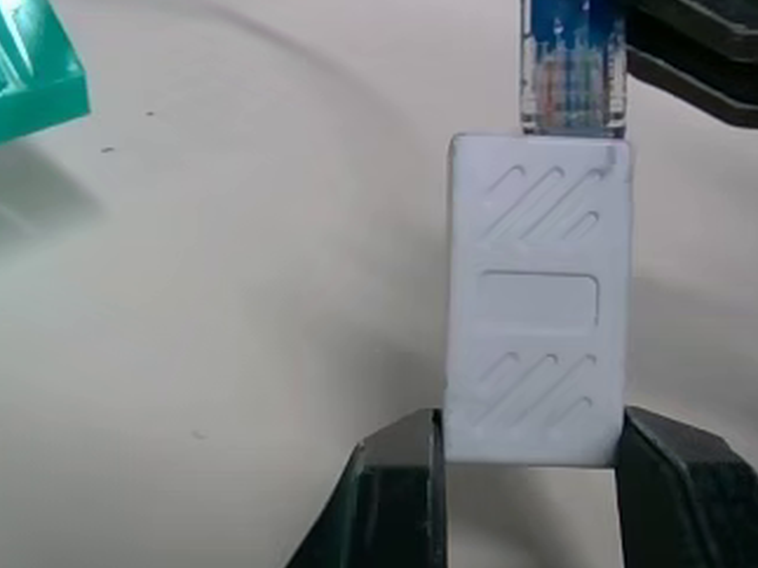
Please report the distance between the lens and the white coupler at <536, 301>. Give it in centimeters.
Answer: approx. 9.7 cm
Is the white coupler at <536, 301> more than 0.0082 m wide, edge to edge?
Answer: yes
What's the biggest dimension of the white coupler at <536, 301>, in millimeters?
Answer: approx. 34 mm
